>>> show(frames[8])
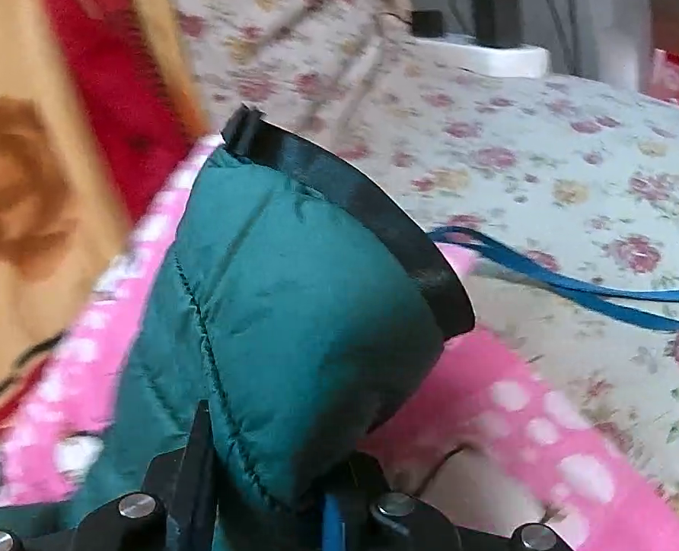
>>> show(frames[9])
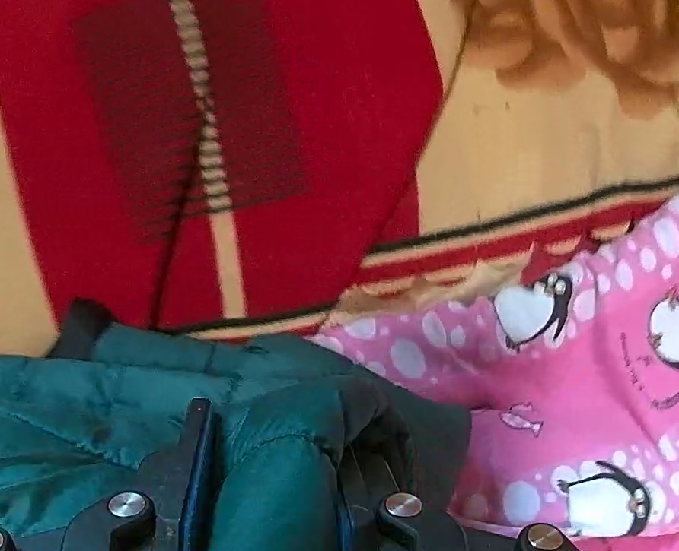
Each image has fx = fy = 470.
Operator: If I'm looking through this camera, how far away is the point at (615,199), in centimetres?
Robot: Approximately 24.7 centimeters.
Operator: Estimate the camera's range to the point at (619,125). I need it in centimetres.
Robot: Approximately 24.8 centimeters.
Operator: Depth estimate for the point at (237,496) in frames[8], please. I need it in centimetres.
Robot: Approximately 8.5 centimeters.
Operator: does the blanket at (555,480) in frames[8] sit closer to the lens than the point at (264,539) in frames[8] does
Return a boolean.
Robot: False
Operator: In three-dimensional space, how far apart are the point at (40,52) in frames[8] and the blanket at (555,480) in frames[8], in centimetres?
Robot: Approximately 35.8 centimeters.
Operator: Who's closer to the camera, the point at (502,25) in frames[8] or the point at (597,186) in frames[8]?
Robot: The point at (597,186) in frames[8].
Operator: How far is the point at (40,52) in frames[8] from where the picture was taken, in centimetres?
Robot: Approximately 24.2 centimeters.
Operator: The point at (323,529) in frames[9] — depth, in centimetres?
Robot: Approximately 7.9 centimeters.
